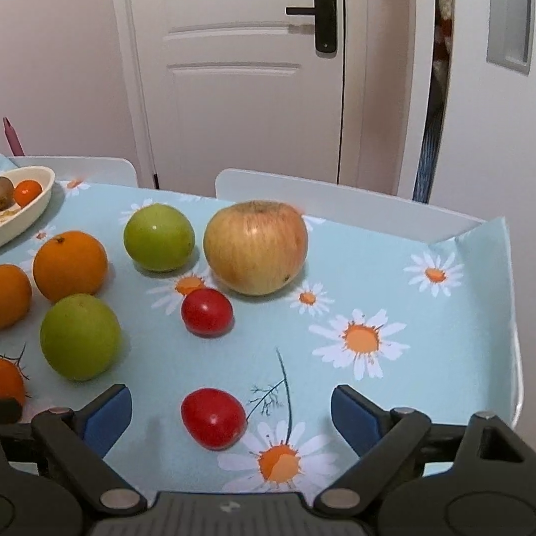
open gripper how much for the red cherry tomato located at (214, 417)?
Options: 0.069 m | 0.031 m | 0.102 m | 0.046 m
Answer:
0.031 m
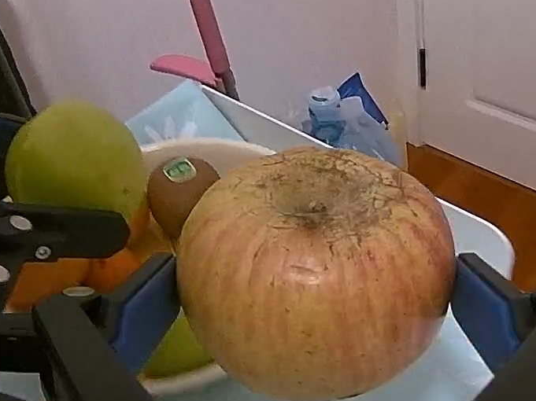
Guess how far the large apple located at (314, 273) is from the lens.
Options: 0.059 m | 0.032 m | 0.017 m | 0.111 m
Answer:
0.111 m
